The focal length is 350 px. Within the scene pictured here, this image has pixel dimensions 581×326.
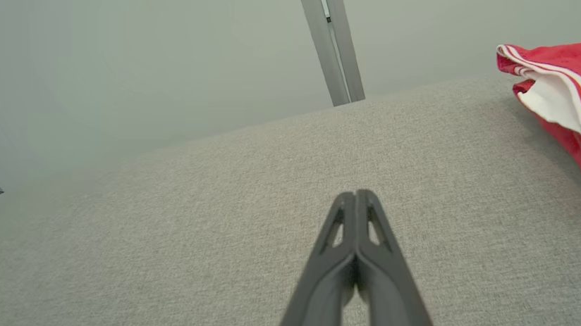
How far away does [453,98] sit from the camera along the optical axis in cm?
36.3

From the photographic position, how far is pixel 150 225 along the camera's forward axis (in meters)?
0.34

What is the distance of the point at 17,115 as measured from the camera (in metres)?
0.90

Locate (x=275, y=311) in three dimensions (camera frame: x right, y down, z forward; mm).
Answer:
(-9, 91, 213)

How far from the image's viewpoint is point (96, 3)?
0.72 m

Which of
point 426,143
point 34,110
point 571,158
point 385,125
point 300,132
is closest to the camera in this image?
point 571,158

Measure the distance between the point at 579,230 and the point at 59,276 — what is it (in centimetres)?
40.1

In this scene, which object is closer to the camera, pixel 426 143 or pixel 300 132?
pixel 426 143

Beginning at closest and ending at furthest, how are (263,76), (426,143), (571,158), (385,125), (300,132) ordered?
(571,158) → (426,143) → (385,125) → (300,132) → (263,76)

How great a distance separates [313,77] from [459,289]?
616 millimetres

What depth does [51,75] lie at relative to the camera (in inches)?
32.51

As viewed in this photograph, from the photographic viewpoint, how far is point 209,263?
0.27m

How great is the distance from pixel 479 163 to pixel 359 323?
15.7 cm

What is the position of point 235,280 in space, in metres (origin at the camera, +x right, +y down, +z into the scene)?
(-0.037, 0.081, 0.244)

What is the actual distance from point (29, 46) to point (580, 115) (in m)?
0.96

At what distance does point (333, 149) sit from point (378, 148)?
47mm

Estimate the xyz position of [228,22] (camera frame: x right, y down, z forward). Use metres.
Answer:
(-0.118, -0.275, 0.708)

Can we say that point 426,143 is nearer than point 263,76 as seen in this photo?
Yes

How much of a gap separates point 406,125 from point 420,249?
0.16 m

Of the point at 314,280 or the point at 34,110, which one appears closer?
the point at 314,280

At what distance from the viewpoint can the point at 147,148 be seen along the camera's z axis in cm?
90.1

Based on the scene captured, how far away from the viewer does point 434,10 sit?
24.82 inches

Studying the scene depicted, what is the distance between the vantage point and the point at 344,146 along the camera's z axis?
0.34 m
